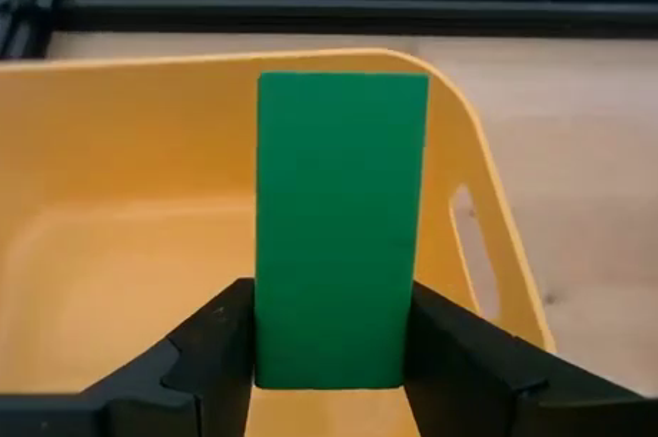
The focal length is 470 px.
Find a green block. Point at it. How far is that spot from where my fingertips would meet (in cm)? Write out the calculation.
Where the fingertips would meet: at (319, 306), depth ≈ 11.0 cm
Green block: at (341, 222), depth ≈ 8.7 cm
Ahead = object depth − fingertip depth = 8.7 − 11.0 = -2.3 cm
Right of the fingertips ≈ 0.2 cm
Down from the fingertips ≈ -2.0 cm
Total distance = √(ahead² + right² + down²) = √((-2.3)² + 0.2² + (-2.0)²) = 3.1 cm
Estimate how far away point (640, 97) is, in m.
0.262
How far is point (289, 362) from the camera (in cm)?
9.2
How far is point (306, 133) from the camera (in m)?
0.083
